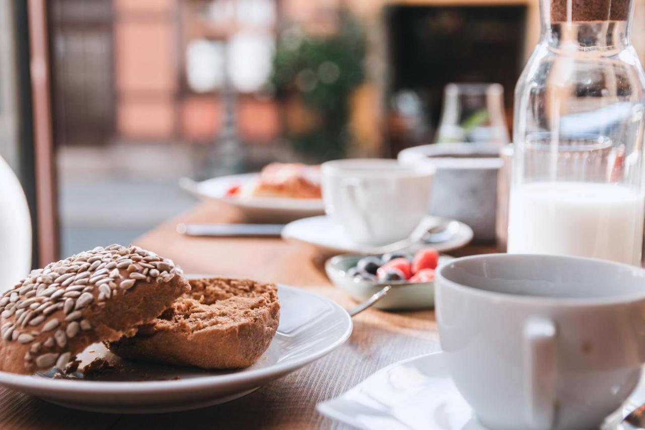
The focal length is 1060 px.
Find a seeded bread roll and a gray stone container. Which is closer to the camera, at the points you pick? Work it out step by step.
Seeded bread roll: at (209, 326), depth: about 59.1 cm
Gray stone container: at (462, 182), depth: about 92.8 cm
Depths: 59.1 < 92.8
Answer: seeded bread roll
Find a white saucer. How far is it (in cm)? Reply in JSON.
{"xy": [343, 245], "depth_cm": 85.8}
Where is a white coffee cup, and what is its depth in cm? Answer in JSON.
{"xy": [377, 198], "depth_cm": 84.0}
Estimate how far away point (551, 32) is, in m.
0.694
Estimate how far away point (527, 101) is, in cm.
72.0
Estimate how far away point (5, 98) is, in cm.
137.8
